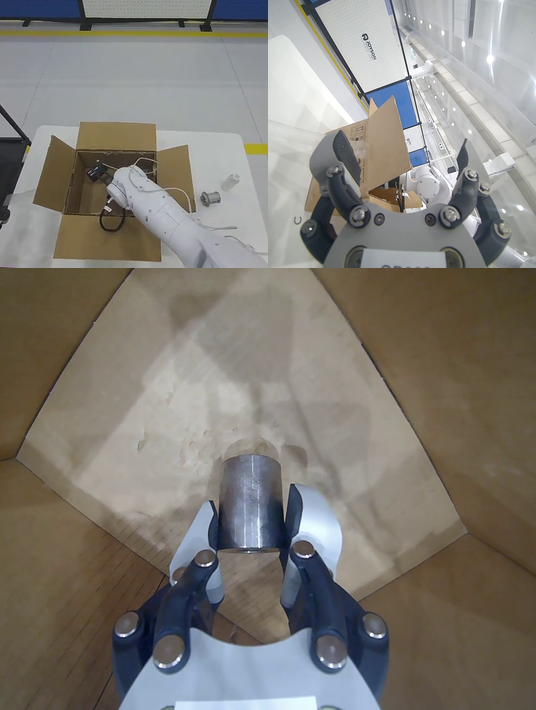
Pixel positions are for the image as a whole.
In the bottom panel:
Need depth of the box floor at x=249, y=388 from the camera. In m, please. 0.139
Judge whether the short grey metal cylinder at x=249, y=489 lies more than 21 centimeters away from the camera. No
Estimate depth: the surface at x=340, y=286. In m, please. 0.102
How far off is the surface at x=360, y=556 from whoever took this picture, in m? 0.187
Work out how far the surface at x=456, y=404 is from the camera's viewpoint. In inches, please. 3.8
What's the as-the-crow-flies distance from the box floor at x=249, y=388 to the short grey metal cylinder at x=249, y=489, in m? 0.071
